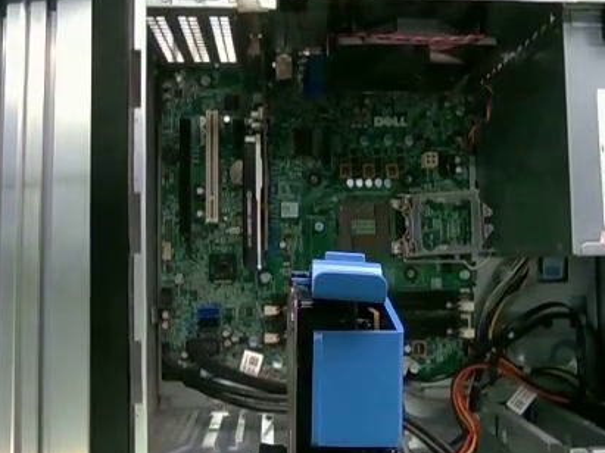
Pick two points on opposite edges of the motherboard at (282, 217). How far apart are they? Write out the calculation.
Actual span: about 24.9 cm
Edge pixels: (161, 217), (487, 217)
Span in pixels = 487 - 161 = 326 px
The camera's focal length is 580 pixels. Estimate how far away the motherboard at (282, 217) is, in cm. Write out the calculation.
Depth = focal length * actual span / span in pixels = 580 * 24.9 / 326 = 44.3 cm
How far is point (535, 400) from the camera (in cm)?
43.1
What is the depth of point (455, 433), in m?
0.46
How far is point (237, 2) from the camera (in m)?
0.34
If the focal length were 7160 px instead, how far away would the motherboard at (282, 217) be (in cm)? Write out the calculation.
Depth = focal length * actual span / span in pixels = 7160 * 24.9 / 326 = 546.9 cm
